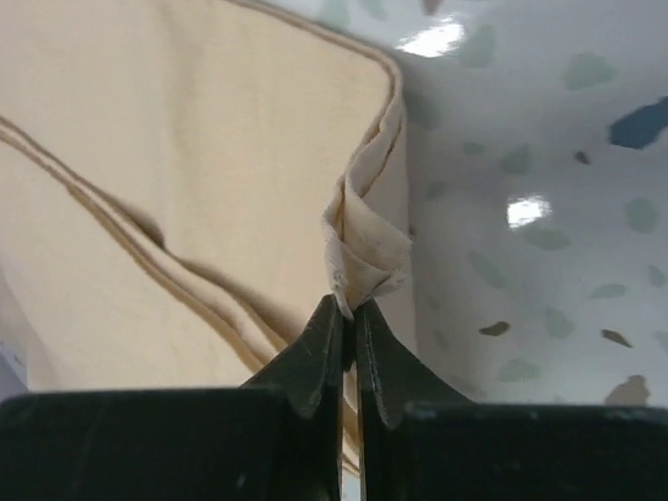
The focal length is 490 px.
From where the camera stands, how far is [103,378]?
1.404 ft

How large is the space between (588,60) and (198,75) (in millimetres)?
158

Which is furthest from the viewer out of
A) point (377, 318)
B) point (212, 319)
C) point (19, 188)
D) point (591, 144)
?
point (19, 188)

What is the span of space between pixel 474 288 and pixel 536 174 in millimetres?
56

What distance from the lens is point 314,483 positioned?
58 mm

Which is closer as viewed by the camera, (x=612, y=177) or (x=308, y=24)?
(x=612, y=177)

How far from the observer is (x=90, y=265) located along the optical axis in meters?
0.363

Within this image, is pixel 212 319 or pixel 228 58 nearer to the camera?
pixel 228 58

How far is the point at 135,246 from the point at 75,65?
0.110 m

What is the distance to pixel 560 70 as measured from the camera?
0.453 feet

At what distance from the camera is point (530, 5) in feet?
0.442

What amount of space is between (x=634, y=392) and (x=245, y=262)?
19.0 cm

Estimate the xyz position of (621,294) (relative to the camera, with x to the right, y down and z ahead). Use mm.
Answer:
(97, 15, 158)

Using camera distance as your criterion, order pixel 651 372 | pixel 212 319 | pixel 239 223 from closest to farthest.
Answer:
pixel 651 372
pixel 239 223
pixel 212 319

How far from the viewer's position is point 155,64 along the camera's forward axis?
0.228 metres

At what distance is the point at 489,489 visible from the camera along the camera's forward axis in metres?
0.030

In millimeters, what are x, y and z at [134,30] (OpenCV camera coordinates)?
(-93, -103, 228)

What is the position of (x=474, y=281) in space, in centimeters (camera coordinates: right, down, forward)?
(5.6, 1.2, 19.1)

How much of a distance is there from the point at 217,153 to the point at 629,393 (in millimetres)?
203

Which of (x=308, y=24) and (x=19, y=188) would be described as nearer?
(x=308, y=24)

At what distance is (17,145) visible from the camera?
1.174 feet

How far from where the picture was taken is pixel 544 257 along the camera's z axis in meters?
0.169

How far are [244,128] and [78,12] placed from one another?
117 millimetres
